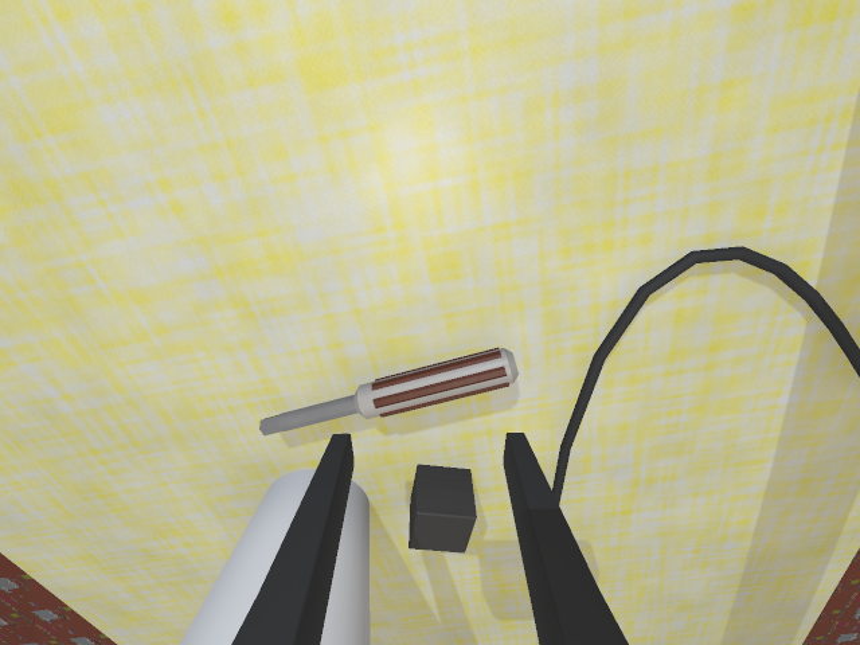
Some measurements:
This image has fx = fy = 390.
In camera coordinates, the cup has a depth of 16.6 cm.
Distance from the fingertips to the cube: 6.8 cm.
Distance from the claw tips to the screwdriver is estimated at 3.4 cm.
